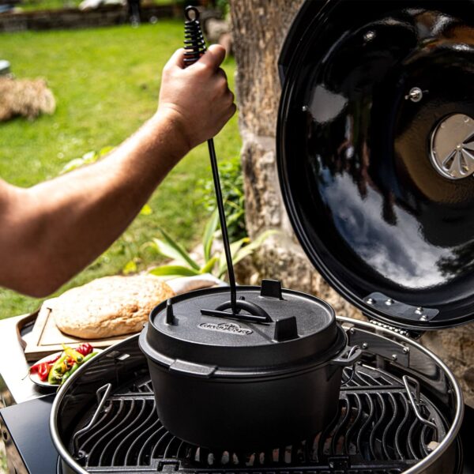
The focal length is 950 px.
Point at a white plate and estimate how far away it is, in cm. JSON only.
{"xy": [45, 359], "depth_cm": 169.0}
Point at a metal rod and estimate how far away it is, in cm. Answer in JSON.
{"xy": [191, 58], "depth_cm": 131.2}
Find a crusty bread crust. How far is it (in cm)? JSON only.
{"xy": [108, 305], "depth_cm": 180.5}
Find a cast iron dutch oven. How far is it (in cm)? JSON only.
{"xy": [245, 366], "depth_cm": 126.0}
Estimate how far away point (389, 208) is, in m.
1.627
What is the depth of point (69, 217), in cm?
116.9
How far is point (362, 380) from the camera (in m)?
1.538
